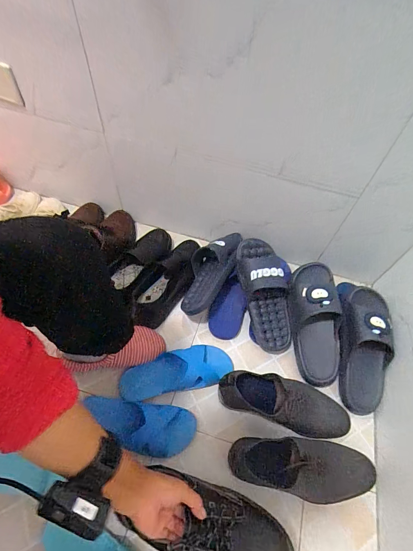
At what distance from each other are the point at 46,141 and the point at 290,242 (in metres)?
0.815

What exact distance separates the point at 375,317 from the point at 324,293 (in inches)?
4.62

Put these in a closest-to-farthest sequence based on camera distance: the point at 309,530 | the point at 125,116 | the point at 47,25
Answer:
the point at 309,530 < the point at 47,25 < the point at 125,116

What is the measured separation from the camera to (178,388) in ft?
2.156

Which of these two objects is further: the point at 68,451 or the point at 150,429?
the point at 150,429

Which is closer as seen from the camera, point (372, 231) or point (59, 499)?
point (59, 499)

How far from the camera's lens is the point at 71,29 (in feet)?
1.897

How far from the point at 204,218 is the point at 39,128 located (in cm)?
56.4

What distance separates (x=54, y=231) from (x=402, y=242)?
0.795m

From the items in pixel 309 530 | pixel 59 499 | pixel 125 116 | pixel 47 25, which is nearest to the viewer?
pixel 59 499

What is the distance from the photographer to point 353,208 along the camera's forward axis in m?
0.664

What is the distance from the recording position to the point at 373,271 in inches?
31.00

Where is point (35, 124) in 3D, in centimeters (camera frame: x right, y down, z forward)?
(-51.1, -45.2, 87.6)

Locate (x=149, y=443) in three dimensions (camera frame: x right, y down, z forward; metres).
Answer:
(-0.115, 0.342, 0.601)

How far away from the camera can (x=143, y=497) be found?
1.278 ft

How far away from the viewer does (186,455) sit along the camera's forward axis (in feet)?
1.996

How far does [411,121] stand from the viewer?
18.98 inches

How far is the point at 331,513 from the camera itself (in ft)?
1.787

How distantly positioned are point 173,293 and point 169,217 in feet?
1.101

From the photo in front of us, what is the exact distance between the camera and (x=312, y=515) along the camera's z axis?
547 millimetres

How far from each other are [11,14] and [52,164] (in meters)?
0.402

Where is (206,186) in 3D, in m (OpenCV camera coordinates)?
(0.001, -0.251, 0.820)
